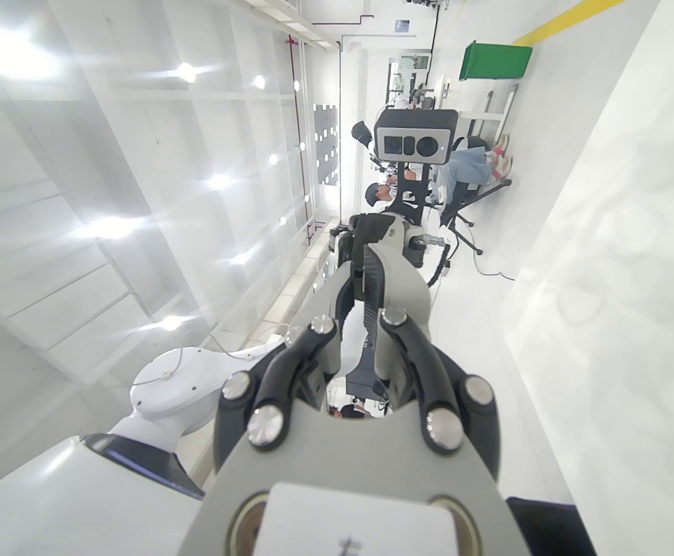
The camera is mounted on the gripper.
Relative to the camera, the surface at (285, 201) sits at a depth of 551 centimeters.
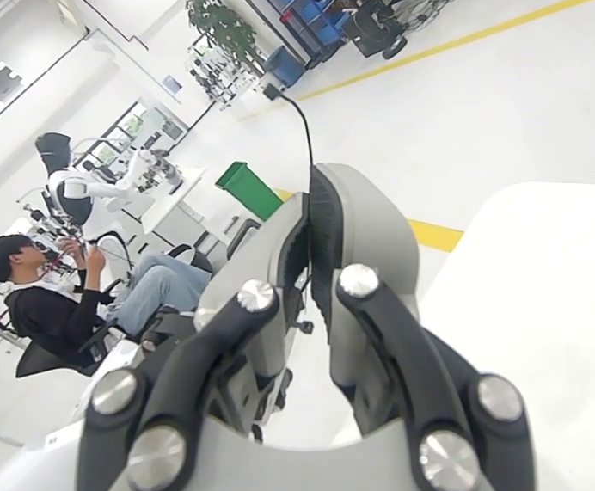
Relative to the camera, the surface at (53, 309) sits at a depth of 188 centimeters.
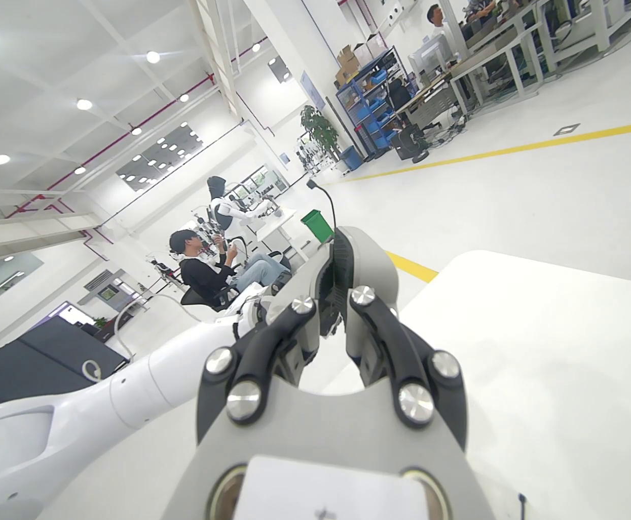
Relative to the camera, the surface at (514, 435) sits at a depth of 26 centimeters.
